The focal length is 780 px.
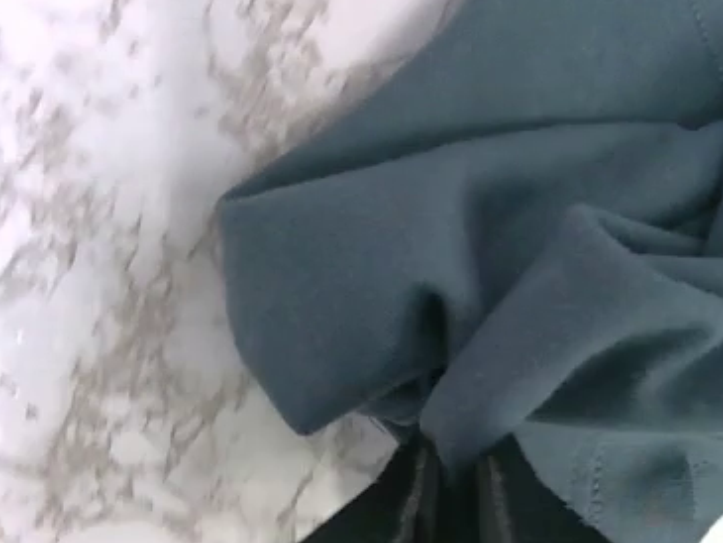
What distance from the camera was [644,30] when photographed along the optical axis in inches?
5.77

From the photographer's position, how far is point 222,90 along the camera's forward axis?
0.434ft

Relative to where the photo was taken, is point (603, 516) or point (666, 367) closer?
point (666, 367)

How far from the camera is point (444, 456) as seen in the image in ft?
0.403

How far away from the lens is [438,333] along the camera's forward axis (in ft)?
0.445

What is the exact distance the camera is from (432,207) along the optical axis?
0.436ft

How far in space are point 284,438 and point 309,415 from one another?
1.4cm

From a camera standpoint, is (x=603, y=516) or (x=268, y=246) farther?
(x=603, y=516)

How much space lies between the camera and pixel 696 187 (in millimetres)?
146

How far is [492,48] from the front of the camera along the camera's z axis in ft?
0.458

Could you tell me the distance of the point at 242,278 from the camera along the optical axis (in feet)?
0.444

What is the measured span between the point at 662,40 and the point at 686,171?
0.026 meters

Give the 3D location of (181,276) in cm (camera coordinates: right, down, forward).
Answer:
(-3.0, 0.1, 13.7)

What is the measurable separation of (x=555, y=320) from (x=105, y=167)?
0.249 feet

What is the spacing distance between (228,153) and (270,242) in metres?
0.016

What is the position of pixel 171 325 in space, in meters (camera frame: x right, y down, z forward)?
(-0.032, 0.010, 0.139)

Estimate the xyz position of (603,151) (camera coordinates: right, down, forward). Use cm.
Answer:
(4.6, -2.3, 14.5)

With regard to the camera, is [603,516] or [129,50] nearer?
[129,50]

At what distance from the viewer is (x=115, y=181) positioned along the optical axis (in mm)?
131

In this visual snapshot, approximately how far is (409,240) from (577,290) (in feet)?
0.096

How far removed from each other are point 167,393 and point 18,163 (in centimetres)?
4.4
